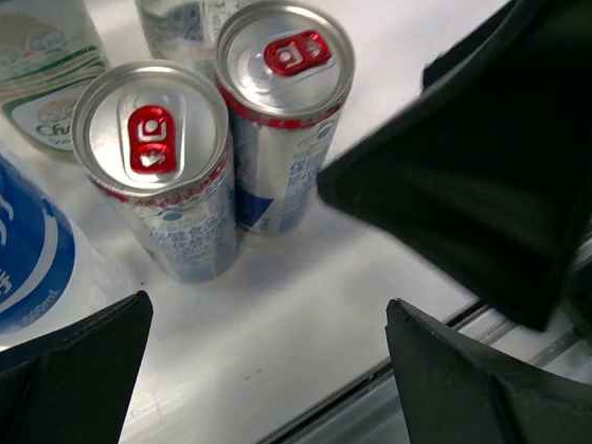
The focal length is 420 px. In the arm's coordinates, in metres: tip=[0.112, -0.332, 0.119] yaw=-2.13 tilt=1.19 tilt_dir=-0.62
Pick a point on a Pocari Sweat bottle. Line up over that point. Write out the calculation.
Pocari Sweat bottle: pixel (27, 274)
Where the gripper would land: (249, 338)
Offset right in the image ≈ -0.077 m
Offset up in the image ≈ 0.005 m
Image right, in the arm's axes = (cos(yaw), sin(yaw)) = (cos(-2.13), sin(-2.13)) = (-0.531, -0.848)
Image up, in the arm's axes = (-sin(yaw), cos(yaw)) = (0.848, -0.531)
Move = offset right × image right + offset up × image up = -0.077 × (-0.531, -0.848) + 0.005 × (0.848, -0.531) = (0.045, 0.063) m
Goal = tip + move = (0.112, -0.332) + (0.045, 0.063) = (0.157, -0.269) m
Distance to move = √(0.045² + 0.063²) = 0.077 m
Lined up before moving (within 0.02 m)? 0.077 ≥ 0.02, so no
